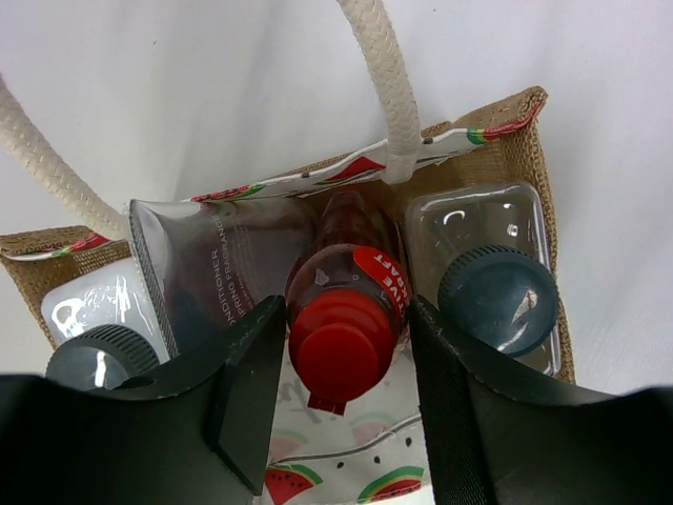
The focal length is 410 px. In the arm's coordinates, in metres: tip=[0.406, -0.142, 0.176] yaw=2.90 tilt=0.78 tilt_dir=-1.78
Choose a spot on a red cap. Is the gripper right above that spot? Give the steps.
Red cap: pixel (342, 341)
Spot straight below the gripper: (344, 306)
Offset right in the image ≈ 0.001 m
Offset up in the image ≈ 0.000 m
Image right, in the arm's axes = (cos(yaw), sin(yaw)) = (cos(2.90), sin(2.90)) = (-0.971, 0.239)
Image up, in the arm's axes = (-sin(yaw), cos(yaw)) = (-0.239, -0.971)
Move = offset right × image right + offset up × image up = 0.001 × (-0.971, 0.239) + 0.000 × (-0.239, -0.971) = (-0.001, 0.000) m
Target = tip + move = (0.406, -0.142) + (-0.001, 0.000) = (0.405, -0.142) m
Distance to move = √((-0.001)² + 0.000²) = 0.001 m
Lined up (within 0.02 m)? 0.001 < 0.02, so yes
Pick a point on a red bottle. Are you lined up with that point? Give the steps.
Red bottle: pixel (349, 294)
Spot straight below the gripper: (344, 306)
Offset right in the image ≈ 0.003 m
Offset up in the image ≈ 0.010 m
Image right, in the arm's axes = (cos(yaw), sin(yaw)) = (cos(2.90), sin(2.90)) = (-0.971, 0.239)
Image up, in the arm's axes = (-sin(yaw), cos(yaw)) = (-0.239, -0.971)
Move = offset right × image right + offset up × image up = 0.003 × (-0.971, 0.239) + 0.010 × (-0.239, -0.971) = (-0.005, -0.009) m
Target = tip + move = (0.406, -0.142) + (-0.005, -0.009) = (0.401, -0.151) m
Distance to move = √((-0.005)² + (-0.009)²) = 0.010 m
Lined up (within 0.02 m)? 0.010 < 0.02, so yes
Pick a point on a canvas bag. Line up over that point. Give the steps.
Canvas bag: pixel (365, 455)
Spot straight below the gripper: (344, 306)
Offset right in the image ≈ 0.008 m
Offset up in the image ≈ -0.077 m
Image right, in the arm's axes = (cos(yaw), sin(yaw)) = (cos(2.90), sin(2.90)) = (-0.971, 0.239)
Image up, in the arm's axes = (-sin(yaw), cos(yaw)) = (-0.239, -0.971)
Move = offset right × image right + offset up × image up = 0.008 × (-0.971, 0.239) + (-0.077) × (-0.239, -0.971) = (0.011, 0.077) m
Target = tip + move = (0.406, -0.142) + (0.011, 0.077) = (0.417, -0.065) m
Distance to move = √(0.011² + 0.077²) = 0.078 m
Lined up before moving (within 0.02 m)? 0.078 ≥ 0.02, so no
